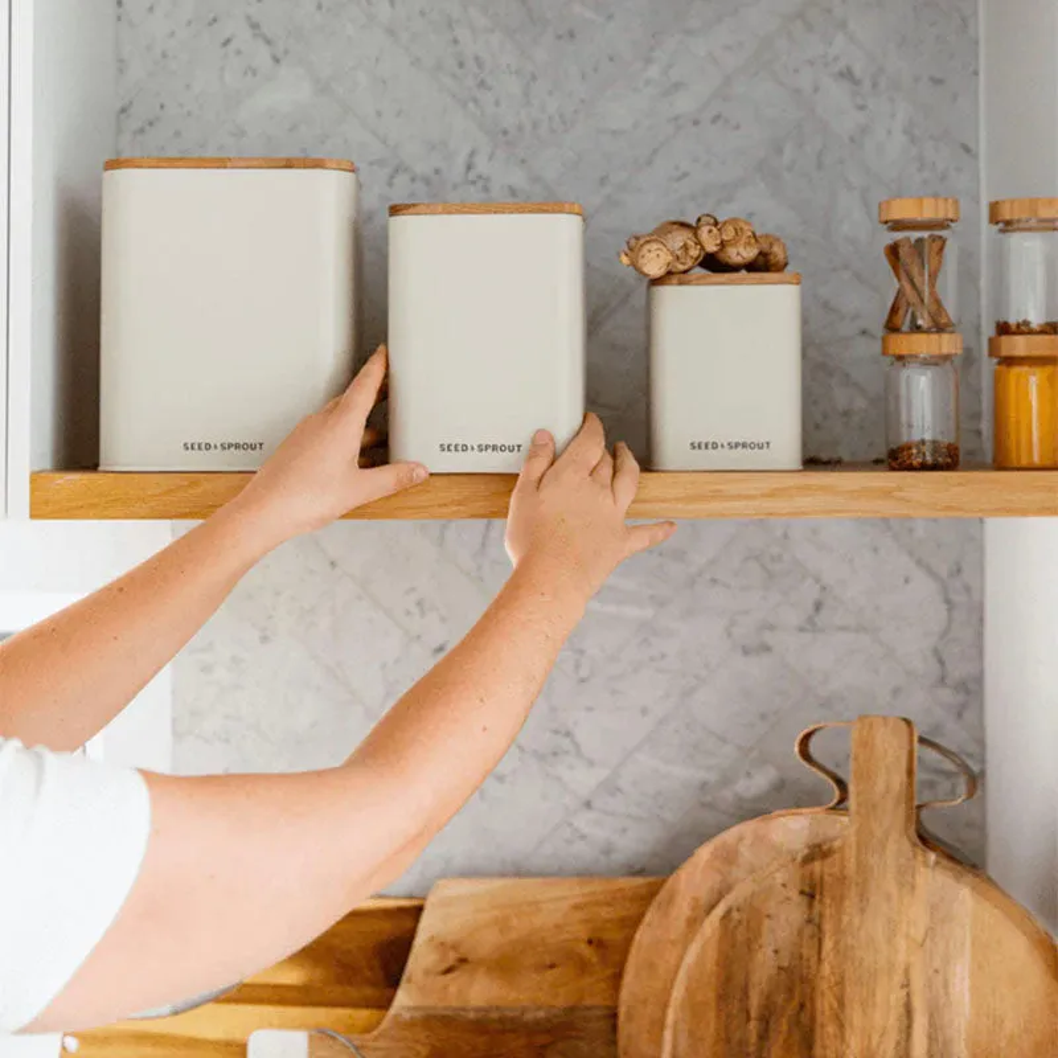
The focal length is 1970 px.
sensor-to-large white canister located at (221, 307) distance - 4.3 feet
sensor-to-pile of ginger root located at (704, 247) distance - 4.4 feet
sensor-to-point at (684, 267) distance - 4.4 feet
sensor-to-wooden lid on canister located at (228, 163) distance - 4.3 feet
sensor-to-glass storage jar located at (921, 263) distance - 4.4 feet
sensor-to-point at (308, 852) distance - 3.4 feet
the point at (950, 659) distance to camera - 5.1 feet
